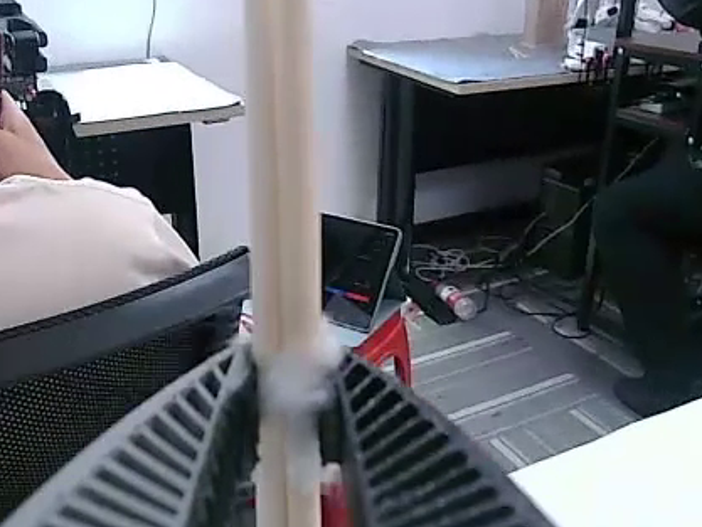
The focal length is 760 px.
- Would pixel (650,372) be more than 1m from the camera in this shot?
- yes
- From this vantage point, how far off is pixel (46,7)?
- 1.92m
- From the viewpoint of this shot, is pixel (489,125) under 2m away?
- no
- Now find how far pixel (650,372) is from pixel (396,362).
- 0.81m
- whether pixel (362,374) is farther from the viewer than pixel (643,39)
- no
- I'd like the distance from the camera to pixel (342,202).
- 2.58m
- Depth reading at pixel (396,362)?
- 1.55m
